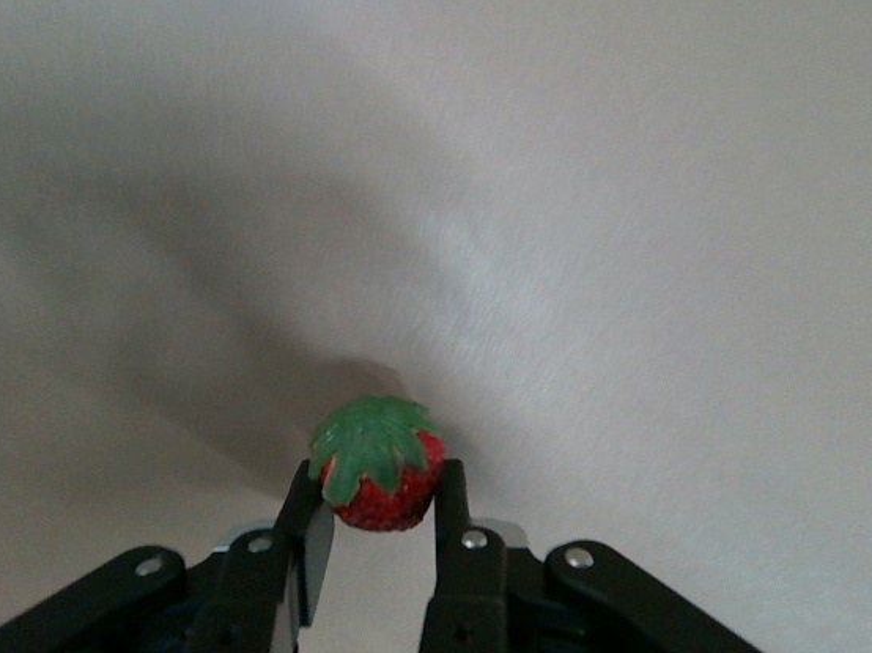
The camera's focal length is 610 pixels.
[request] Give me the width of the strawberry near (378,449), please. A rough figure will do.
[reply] 32 mm
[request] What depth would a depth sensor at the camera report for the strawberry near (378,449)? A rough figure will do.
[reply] 142 mm
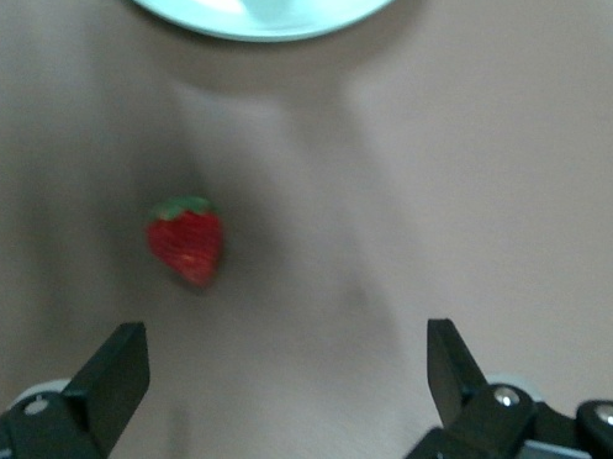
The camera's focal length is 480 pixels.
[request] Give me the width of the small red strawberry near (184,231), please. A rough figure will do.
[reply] 32 mm
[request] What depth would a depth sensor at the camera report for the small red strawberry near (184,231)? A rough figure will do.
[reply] 202 mm
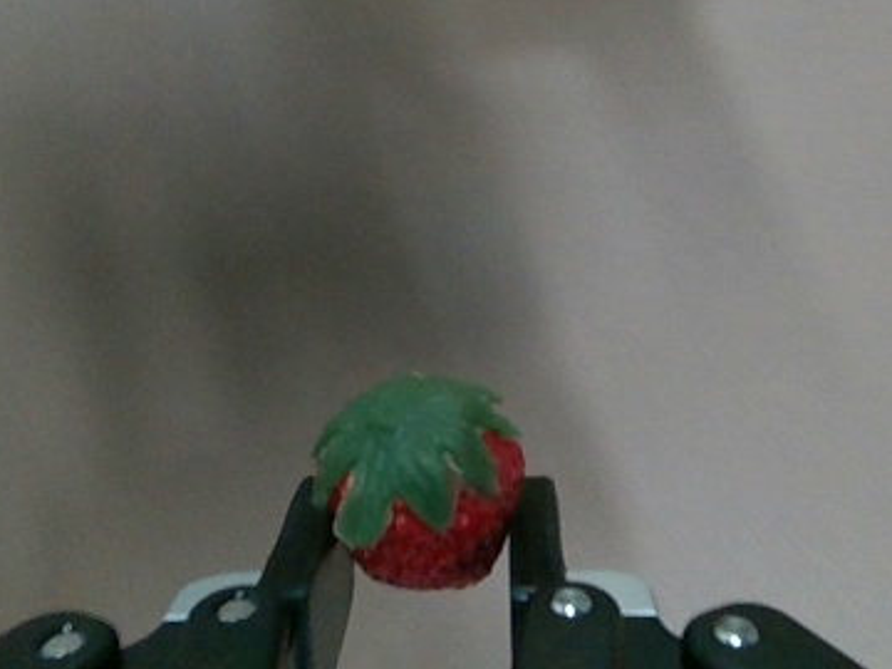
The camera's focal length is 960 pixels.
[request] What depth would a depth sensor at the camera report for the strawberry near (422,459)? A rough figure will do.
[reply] 142 mm
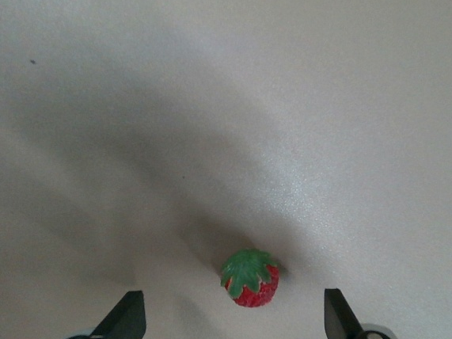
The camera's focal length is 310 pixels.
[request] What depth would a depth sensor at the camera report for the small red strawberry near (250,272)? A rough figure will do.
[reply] 162 mm
